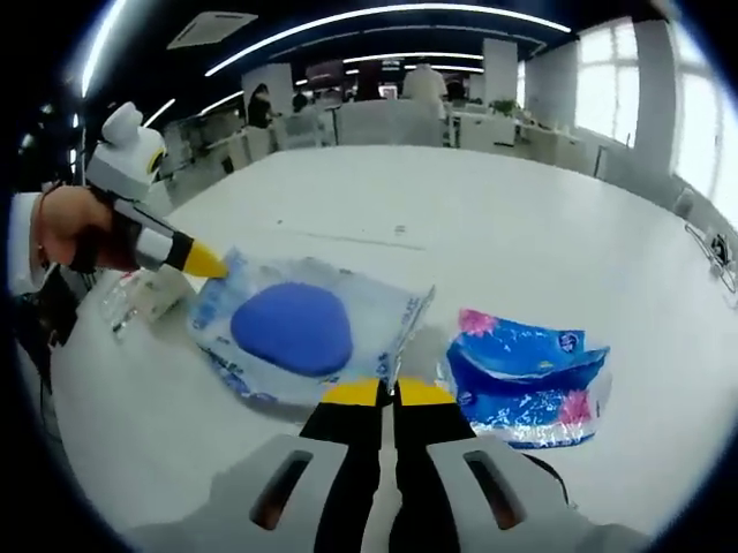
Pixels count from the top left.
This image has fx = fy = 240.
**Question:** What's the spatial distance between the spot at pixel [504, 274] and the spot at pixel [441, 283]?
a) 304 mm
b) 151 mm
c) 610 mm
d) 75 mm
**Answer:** d)

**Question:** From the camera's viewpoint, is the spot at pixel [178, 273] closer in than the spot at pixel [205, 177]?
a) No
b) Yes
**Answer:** b)

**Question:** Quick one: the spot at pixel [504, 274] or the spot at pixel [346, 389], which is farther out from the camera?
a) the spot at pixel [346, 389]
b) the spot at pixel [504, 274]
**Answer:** b)

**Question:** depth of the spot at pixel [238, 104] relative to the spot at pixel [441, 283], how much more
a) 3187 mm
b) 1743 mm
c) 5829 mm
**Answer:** a)

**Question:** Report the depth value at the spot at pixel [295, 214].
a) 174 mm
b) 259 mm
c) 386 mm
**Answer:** c)

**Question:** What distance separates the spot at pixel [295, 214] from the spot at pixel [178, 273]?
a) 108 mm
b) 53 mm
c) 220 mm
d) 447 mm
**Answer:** c)

